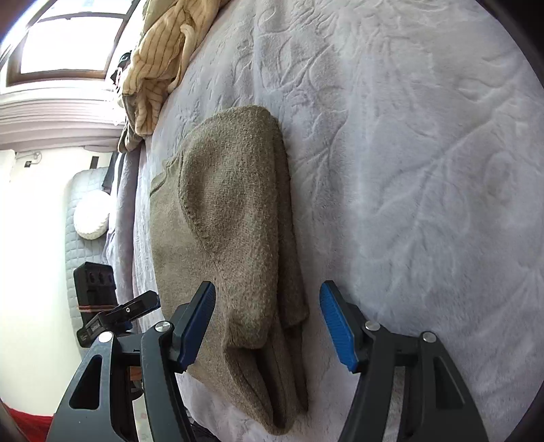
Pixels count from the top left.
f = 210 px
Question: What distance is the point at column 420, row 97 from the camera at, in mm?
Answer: 58 millimeters

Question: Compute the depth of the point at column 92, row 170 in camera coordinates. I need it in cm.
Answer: 140.5 centimeters

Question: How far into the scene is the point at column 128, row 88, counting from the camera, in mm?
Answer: 289 millimeters

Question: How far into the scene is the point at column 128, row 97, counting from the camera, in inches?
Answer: 12.1 inches

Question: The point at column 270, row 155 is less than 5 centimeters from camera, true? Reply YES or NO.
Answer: NO

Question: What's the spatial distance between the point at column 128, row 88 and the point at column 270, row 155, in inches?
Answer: 16.7 inches

